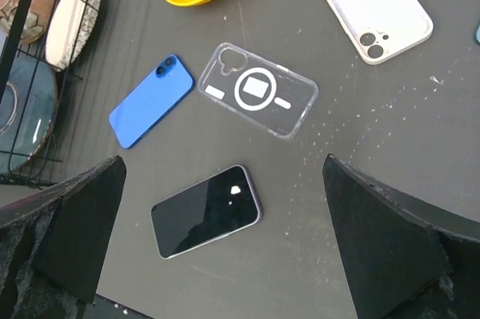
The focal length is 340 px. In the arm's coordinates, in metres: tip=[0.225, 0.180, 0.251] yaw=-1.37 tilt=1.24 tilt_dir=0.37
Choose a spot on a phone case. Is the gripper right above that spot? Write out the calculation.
Phone case: at (381, 16)
Spot straight below the gripper: (329, 202)
Error right in the picture ≈ 0.078 m
Error up in the picture ≈ 0.197 m
Picture right, in the arm's axes = (cos(yaw), sin(yaw)) = (cos(-1.37), sin(-1.37)) = (0.199, -0.980)
Picture up, in the arm's axes = (-sin(yaw), cos(yaw)) = (0.980, 0.199)
Move = error right · picture right + error up · picture up = 0.078 · (0.199, -0.980) + 0.197 · (0.980, 0.199) = (0.209, -0.037) m
Target = tip + move = (0.225, 0.180) + (0.209, -0.037) = (0.434, 0.143) m
Length of the move = √(0.209² + (-0.037)²) = 0.212 m
Lined up (within 0.02 m)? 0.212 ≥ 0.02, so no
